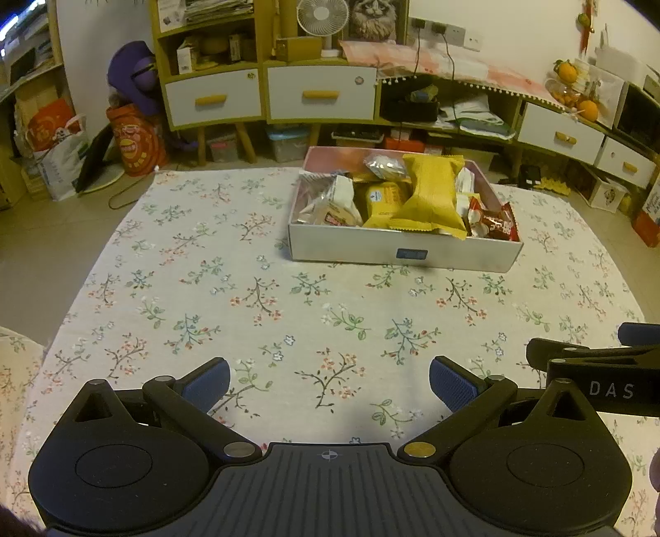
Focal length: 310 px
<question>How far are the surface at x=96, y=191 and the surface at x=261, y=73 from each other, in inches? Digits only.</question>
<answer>36.9</answer>
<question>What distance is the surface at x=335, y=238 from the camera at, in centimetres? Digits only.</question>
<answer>29.9</answer>
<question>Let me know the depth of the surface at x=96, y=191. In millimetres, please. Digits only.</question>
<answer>1079</answer>
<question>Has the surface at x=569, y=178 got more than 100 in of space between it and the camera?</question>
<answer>no</answer>
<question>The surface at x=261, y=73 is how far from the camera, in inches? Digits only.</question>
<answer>32.8</answer>
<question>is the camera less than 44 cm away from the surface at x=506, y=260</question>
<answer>yes</answer>
